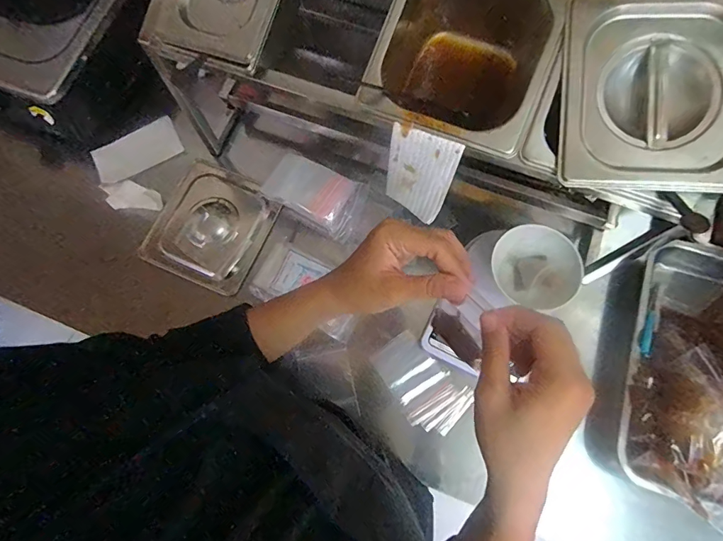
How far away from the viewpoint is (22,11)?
66.5 cm

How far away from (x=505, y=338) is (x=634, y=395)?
0.328m

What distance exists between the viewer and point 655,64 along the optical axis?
0.376 meters

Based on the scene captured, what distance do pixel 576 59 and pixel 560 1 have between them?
57 millimetres

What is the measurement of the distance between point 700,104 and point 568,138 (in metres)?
0.112

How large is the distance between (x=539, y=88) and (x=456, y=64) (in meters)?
0.136

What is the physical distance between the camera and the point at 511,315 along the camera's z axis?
11.56 inches

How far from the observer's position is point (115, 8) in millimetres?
612

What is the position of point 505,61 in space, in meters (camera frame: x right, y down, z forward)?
(0.162, -0.237, 0.476)

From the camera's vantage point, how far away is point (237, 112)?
2.173ft

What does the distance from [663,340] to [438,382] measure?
299 millimetres

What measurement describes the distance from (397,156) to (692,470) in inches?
18.46

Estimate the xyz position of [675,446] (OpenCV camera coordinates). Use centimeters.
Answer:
(34.9, 19.6, 46.9)

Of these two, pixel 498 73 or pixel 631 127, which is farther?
pixel 498 73

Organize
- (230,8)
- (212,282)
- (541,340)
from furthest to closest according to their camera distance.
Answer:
(212,282), (230,8), (541,340)

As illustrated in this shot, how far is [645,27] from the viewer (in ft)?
1.226

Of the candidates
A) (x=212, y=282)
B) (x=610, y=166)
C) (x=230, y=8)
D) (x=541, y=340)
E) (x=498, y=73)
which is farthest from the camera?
(x=212, y=282)

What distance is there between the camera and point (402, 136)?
412mm

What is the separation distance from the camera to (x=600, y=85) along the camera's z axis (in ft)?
1.260

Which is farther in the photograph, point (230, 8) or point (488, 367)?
point (230, 8)

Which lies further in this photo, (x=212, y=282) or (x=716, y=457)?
(x=212, y=282)

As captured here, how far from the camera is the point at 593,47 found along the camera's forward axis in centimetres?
38.2

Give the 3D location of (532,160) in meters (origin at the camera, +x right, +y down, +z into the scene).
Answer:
(0.158, -0.102, 0.389)
